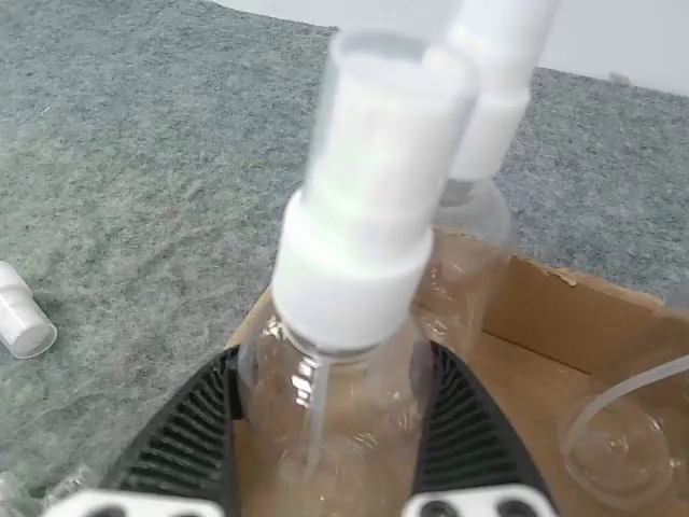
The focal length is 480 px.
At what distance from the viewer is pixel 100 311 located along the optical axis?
0.205 meters

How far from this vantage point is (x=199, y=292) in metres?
0.210

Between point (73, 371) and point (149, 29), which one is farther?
point (149, 29)

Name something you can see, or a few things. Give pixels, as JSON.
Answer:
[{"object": "brown cardboard box", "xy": [560, 312]}]

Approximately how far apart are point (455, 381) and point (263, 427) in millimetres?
46

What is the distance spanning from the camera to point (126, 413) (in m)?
0.182

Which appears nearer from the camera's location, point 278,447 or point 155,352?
point 278,447

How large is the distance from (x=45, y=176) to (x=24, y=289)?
69 mm

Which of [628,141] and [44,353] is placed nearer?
[44,353]

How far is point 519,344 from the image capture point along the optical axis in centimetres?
20.4

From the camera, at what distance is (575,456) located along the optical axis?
17.7cm

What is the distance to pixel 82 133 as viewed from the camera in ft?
0.875

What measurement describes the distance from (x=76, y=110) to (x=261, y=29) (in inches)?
4.95

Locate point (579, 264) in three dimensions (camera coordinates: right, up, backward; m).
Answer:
(0.104, -0.002, -0.226)

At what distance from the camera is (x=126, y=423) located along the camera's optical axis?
0.589 feet

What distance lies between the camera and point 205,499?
3.20 inches

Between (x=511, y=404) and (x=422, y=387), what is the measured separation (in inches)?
3.62

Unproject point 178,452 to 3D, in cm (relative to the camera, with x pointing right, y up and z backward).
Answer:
(-3.3, -3.6, -9.0)
